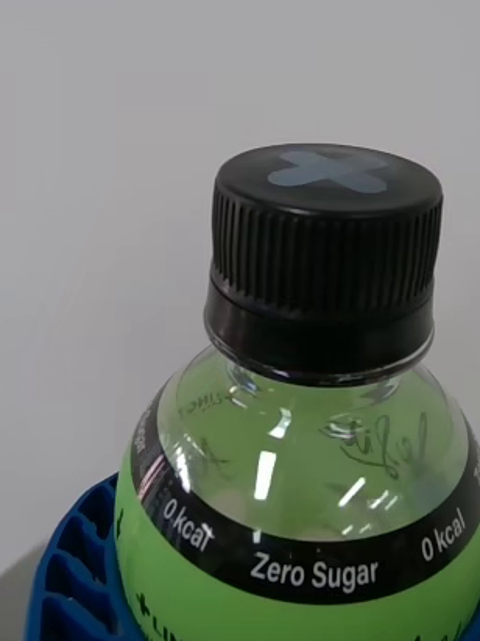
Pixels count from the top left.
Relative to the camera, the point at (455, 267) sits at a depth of 307 mm.
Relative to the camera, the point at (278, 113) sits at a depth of 327 mm.
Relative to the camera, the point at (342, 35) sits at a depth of 306 mm.
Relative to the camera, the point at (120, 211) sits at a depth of 374 mm.
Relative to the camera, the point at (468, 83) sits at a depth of 293 mm.
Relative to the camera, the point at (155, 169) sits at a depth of 359 mm.
